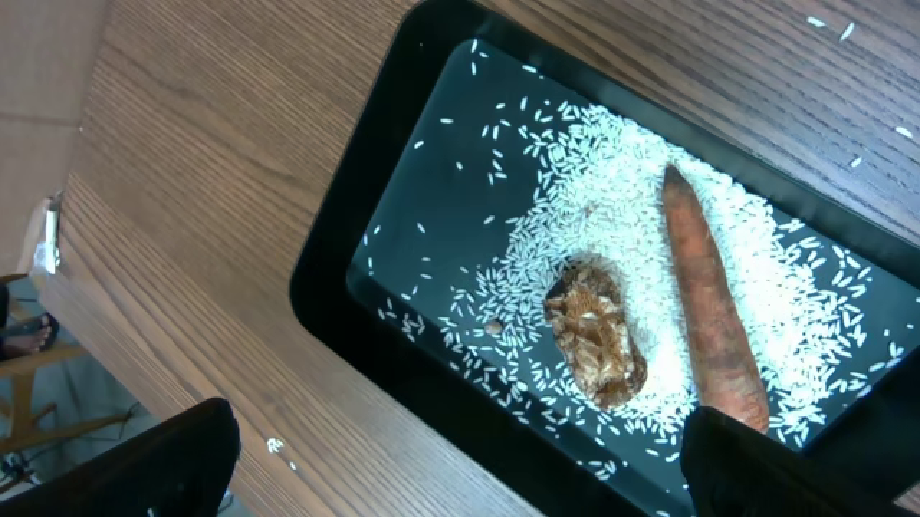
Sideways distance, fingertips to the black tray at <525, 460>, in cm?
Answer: Right: 3.6 centimeters.
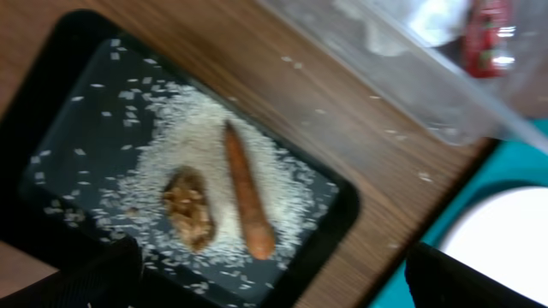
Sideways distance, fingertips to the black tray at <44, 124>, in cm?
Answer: Left: 19.1 centimeters.
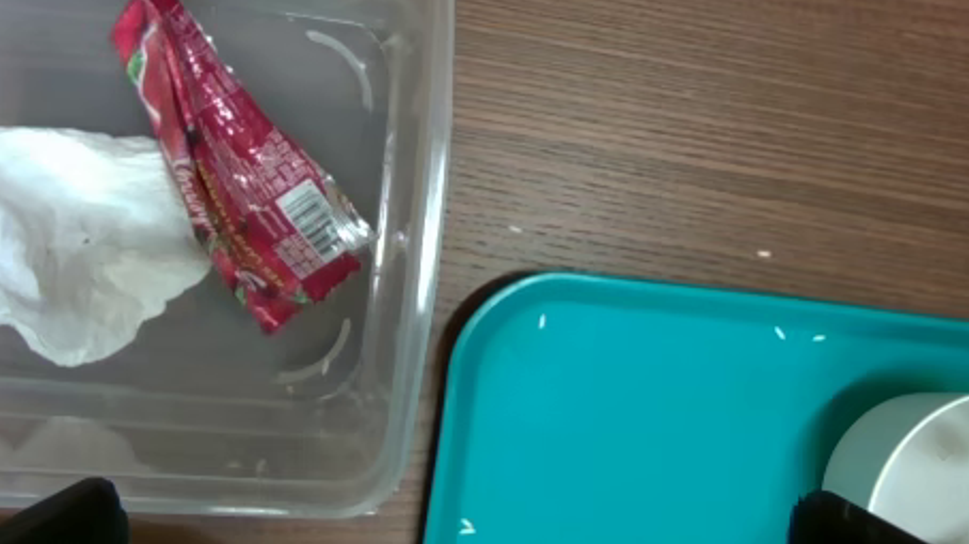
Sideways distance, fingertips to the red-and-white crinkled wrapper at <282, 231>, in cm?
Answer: Left: 7.1 centimeters.
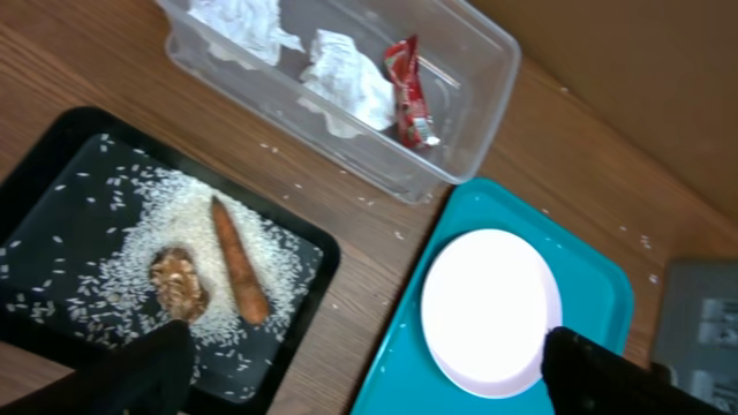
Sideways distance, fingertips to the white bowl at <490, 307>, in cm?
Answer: Right: 14.2 centimeters.
